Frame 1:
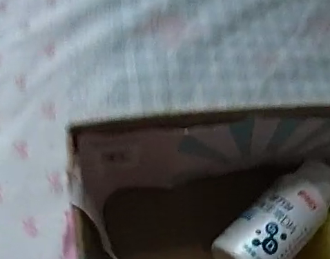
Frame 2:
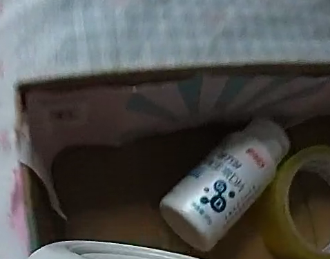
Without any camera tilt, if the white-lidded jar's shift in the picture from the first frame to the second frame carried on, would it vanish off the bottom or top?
Top.
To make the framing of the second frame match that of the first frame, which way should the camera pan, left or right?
Left.
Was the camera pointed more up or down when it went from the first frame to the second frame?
Down.
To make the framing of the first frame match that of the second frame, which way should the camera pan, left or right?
Right.
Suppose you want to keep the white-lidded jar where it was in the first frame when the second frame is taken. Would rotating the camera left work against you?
No.
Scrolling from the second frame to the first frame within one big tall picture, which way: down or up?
Up.
